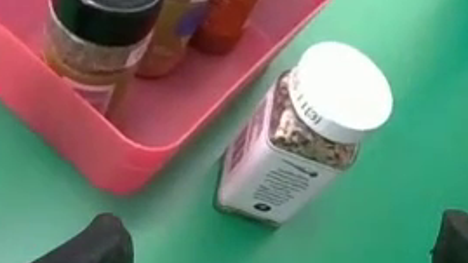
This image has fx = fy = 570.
the white-capped jar at pixel 326,105 width (real) (centimetres) = 4.9
camera range to the white-capped jar at pixel 326,105 (centimetres) = 23.0
